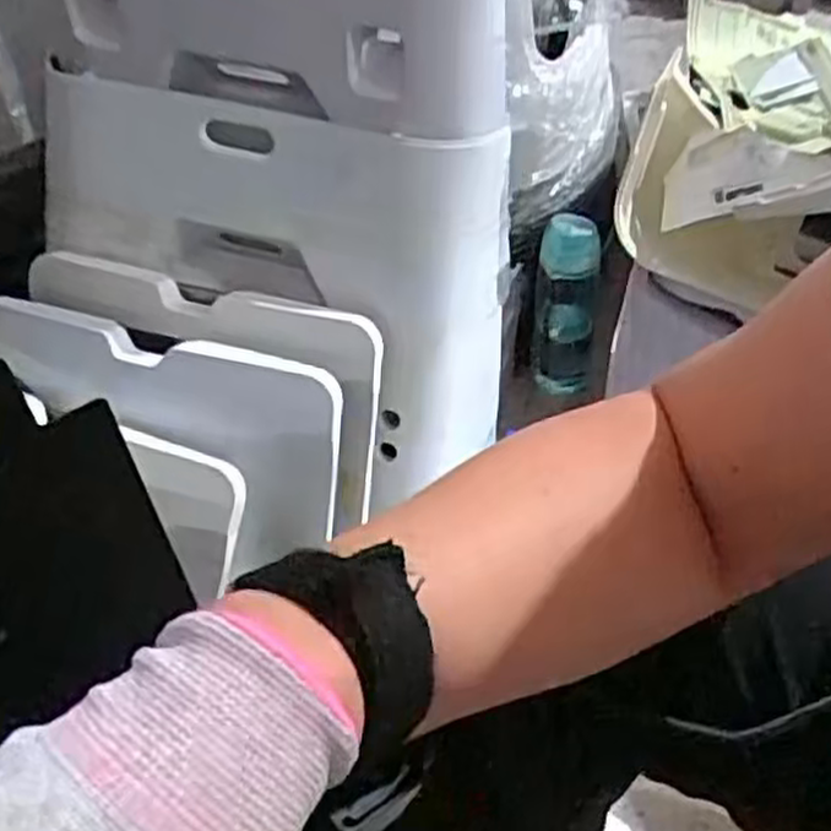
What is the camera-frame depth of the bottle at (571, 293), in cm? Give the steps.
Edges: (574, 213), (556, 394)
Physical span across the view ≈ 21.5 cm
Span in the image = √((574 − 556)² + (394 − 213)²) = 182 px
Focal length ≈ 940 px
Distance = focal length × physical span / span in the image = 940 × 21.5 / 182 = 111.0 cm
